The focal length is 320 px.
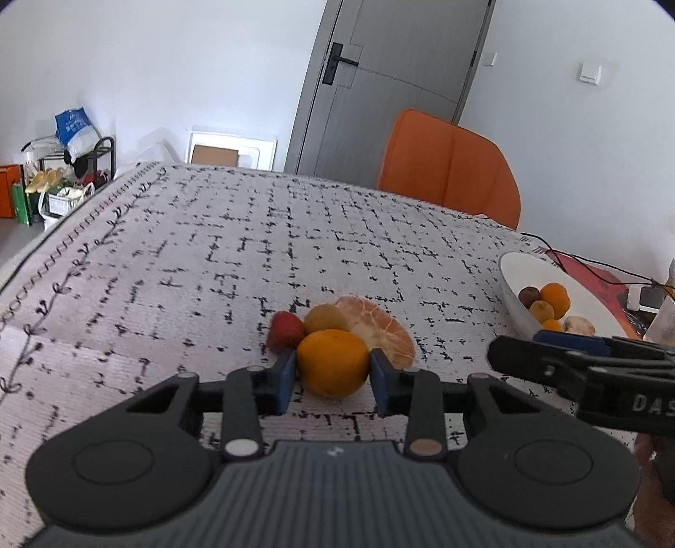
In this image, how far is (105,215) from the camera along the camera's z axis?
246mm

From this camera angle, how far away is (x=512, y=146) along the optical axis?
44.89 inches

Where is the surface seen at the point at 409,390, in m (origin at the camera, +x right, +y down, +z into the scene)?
(0.025, 0.037, 0.100)

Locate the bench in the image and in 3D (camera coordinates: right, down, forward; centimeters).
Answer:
[210, 261], at (-9.6, -1.6, 22.8)

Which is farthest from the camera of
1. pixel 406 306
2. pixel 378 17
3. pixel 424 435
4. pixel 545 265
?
pixel 378 17

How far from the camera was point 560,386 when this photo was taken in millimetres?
104

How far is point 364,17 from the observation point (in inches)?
45.02

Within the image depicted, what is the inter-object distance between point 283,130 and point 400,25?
2.807ft

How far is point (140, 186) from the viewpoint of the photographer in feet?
1.020

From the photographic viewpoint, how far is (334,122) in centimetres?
147.5

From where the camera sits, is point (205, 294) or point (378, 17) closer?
point (205, 294)

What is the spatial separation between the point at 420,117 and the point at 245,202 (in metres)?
0.570

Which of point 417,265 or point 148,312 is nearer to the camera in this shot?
point 148,312

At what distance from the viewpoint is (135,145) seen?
1.340 meters

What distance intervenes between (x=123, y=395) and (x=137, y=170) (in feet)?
1.142

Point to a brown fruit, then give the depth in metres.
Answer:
(325, 318), 0.187 metres

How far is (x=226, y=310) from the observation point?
193mm

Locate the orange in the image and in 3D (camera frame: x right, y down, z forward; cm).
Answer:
[333, 366], at (-0.1, 3.8, 13.6)

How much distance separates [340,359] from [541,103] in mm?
1410

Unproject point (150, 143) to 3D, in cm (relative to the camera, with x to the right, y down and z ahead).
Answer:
(-99.4, -74.7, 135.7)

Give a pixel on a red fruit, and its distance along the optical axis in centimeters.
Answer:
(285,330), 17.2 centimeters
